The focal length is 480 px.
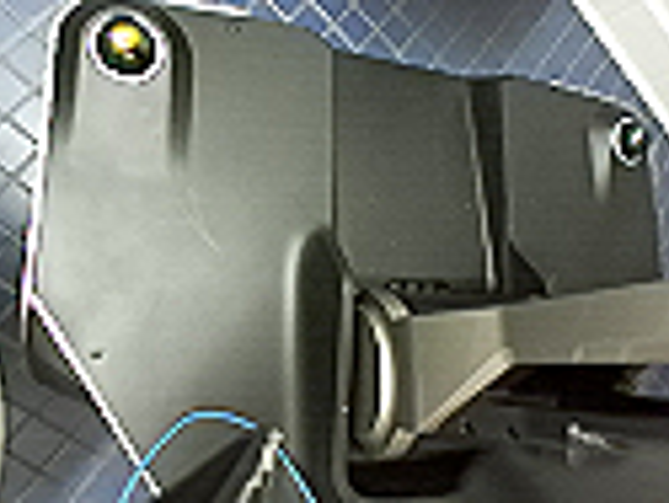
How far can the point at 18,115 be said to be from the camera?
592mm

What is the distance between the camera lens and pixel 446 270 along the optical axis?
0.483m

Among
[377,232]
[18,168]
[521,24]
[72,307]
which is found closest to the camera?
[72,307]

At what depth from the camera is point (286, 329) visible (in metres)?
0.387

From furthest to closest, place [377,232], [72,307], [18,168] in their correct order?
[18,168] → [377,232] → [72,307]

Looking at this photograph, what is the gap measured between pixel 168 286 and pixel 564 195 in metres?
0.414

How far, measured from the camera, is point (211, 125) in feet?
1.290

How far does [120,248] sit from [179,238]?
1.67 inches

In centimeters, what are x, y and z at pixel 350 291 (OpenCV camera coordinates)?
(1.2, 3.1, 36.7)

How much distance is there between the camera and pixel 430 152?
0.512m

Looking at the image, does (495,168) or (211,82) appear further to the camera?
(495,168)

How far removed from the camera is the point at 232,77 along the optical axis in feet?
1.338

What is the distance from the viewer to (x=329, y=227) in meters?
0.413

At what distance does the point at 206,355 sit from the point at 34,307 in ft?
0.401

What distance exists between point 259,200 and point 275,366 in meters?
0.136

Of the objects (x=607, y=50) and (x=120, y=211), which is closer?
(x=120, y=211)

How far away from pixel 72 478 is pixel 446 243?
0.546 metres

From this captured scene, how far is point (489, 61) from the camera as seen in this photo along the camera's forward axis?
33.08 inches

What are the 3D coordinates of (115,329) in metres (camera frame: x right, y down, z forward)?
(-0.159, 0.056, 0.348)

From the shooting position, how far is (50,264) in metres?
0.340

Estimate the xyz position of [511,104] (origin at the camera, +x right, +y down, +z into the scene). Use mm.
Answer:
(189, -157, 512)

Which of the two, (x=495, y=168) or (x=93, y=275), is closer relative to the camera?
(x=93, y=275)

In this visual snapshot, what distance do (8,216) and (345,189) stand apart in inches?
16.72
